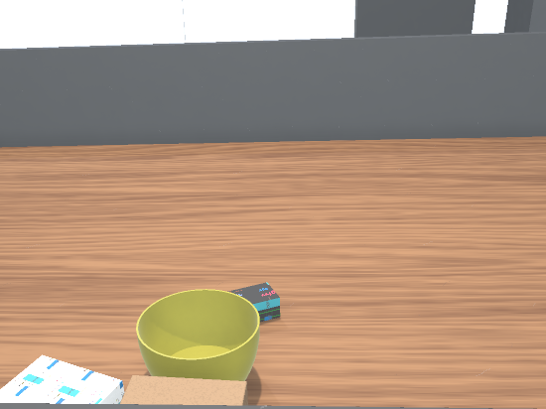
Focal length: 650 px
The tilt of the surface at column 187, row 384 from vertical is 90°.
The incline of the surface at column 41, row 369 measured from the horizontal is 0°.
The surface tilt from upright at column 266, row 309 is 0°.
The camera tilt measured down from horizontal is 24°.
